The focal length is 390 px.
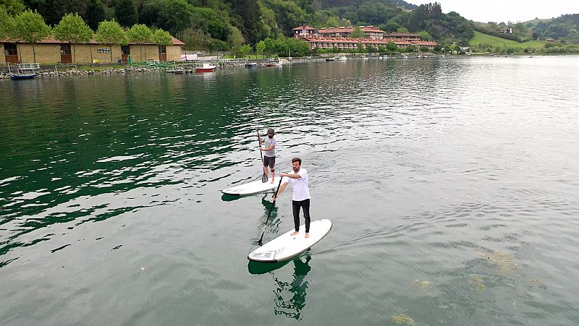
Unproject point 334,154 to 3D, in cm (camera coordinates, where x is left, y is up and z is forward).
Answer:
(-302, 59, 2672)

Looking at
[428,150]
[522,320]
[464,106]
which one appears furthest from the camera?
[464,106]

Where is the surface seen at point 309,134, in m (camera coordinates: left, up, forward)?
(-1.67, 2.43, 33.16)

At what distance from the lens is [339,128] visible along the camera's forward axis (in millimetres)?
35438

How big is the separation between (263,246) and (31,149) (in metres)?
22.0

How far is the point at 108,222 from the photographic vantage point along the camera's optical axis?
16.5m

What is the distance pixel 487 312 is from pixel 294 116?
3308cm

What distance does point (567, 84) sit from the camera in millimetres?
75500

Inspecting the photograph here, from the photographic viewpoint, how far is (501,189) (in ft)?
65.6

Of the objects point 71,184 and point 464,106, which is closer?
point 71,184

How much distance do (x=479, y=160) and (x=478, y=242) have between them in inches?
478

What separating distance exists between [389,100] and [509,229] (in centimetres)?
4001

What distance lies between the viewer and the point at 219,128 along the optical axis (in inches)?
1400

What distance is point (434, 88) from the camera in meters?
70.4

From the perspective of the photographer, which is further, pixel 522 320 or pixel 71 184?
pixel 71 184

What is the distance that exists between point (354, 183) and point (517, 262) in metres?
9.16

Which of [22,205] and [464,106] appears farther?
[464,106]

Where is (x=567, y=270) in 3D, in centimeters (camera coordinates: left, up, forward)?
(-915, -355, 1297)

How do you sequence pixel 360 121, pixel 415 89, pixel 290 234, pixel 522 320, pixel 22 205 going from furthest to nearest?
1. pixel 415 89
2. pixel 360 121
3. pixel 22 205
4. pixel 290 234
5. pixel 522 320

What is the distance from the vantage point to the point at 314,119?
40.1m

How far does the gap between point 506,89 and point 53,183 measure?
7061 centimetres

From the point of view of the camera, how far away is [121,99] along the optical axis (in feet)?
170

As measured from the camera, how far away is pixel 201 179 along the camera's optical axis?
71.5 ft
